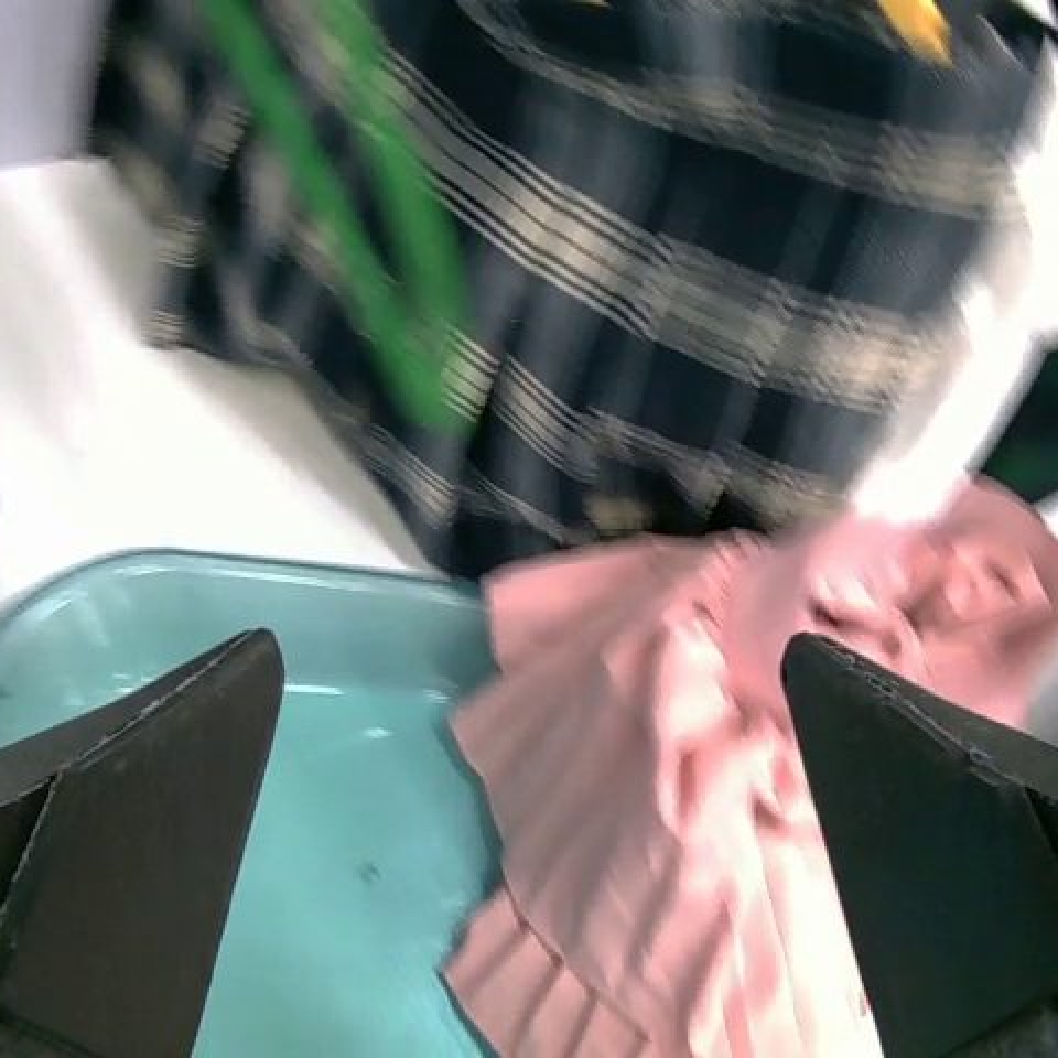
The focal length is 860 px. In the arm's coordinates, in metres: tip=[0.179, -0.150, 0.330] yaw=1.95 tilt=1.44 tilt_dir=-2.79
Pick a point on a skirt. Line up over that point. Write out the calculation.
Skirt: pixel (724, 772)
Where the gripper would land: (396, 928)
Error right in the picture ≈ 0.106 m
Error up in the picture ≈ 0.035 m
Picture right, in the arm's axes = (cos(yaw), sin(yaw)) = (cos(1.95), sin(1.95)) = (-0.370, 0.929)
Picture up, in the arm's axes = (-sin(yaw), cos(yaw)) = (-0.929, -0.370)
Move = error right × picture right + error up × picture up = 0.106 × (-0.370, 0.929) + 0.035 × (-0.929, -0.370) = (-0.072, 0.086) m
New position = tip + move = (0.179, -0.150) + (-0.072, 0.086) = (0.107, -0.064) m
Length of the move = √((-0.072)² + 0.086²) = 0.112 m
Lined up to begin with (within 0.02 m)? 0.112 ≥ 0.02, so no
